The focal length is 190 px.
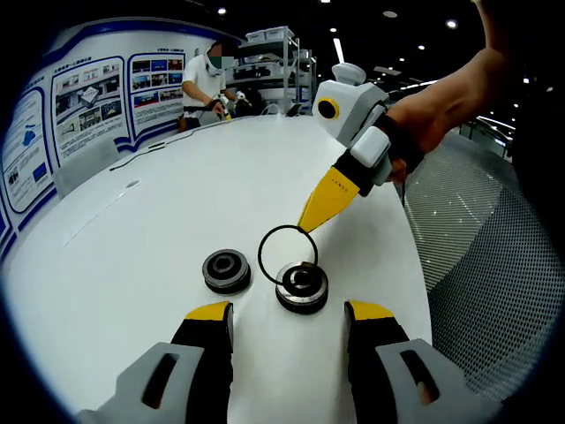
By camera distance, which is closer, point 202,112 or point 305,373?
point 305,373

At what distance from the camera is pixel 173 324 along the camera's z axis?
11.8 centimetres

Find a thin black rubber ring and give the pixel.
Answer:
(259,255)

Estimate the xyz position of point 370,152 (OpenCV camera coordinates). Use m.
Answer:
(0.062, -0.048, 0.123)

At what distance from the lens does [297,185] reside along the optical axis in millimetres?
321

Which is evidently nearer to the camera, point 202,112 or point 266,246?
point 266,246

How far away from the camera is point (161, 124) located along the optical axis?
1851 mm

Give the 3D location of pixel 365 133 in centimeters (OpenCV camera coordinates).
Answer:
(6.1, -6.4, 12.5)

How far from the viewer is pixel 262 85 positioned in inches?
91.89

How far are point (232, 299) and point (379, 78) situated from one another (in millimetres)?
6314

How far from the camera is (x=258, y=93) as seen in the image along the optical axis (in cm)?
229.7

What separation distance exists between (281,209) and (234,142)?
47.5 centimetres

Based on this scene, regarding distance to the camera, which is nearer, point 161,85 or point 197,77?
point 197,77

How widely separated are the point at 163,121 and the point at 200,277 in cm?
266.1

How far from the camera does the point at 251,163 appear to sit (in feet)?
1.36

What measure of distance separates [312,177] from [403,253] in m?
0.22

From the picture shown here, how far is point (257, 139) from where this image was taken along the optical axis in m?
0.65

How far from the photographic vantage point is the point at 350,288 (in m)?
0.15
